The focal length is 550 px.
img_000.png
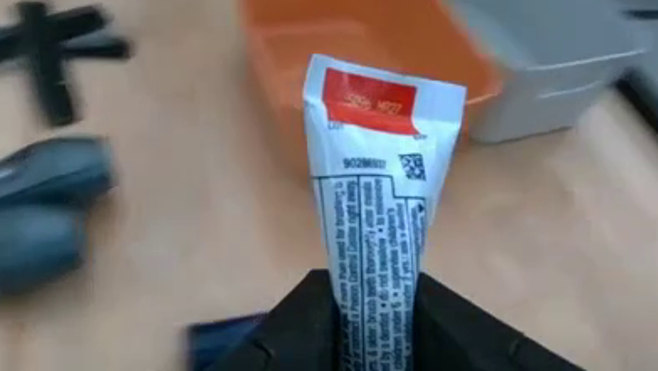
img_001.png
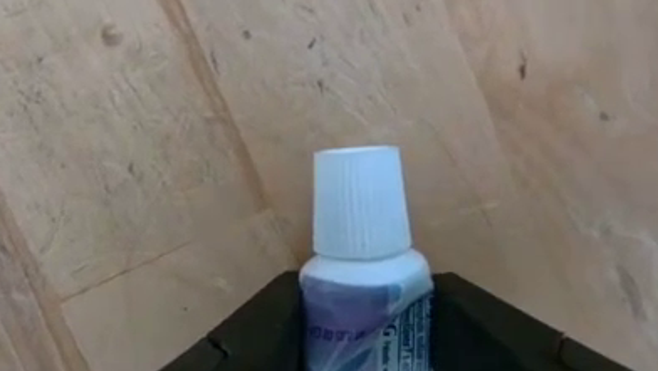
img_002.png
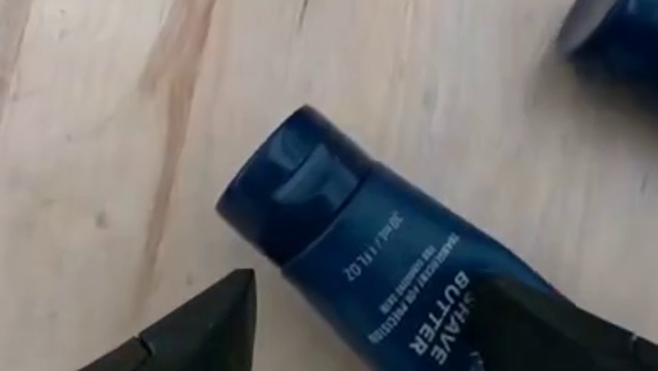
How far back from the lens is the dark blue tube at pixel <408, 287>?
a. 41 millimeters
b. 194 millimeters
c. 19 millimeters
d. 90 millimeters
d
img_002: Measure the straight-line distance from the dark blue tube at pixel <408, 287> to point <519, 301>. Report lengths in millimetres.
17 millimeters
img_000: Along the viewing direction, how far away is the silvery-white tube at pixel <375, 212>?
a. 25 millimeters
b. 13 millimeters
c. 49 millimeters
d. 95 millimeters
d
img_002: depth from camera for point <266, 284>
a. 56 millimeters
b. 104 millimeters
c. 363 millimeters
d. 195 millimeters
b
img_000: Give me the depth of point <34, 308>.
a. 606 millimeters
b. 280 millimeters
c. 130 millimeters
b
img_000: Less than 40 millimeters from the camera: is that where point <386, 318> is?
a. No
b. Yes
a
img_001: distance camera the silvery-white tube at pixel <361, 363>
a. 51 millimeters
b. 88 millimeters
b
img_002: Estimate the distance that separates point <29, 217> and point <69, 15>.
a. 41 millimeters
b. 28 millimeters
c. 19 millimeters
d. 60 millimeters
a
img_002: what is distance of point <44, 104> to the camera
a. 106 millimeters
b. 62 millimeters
a
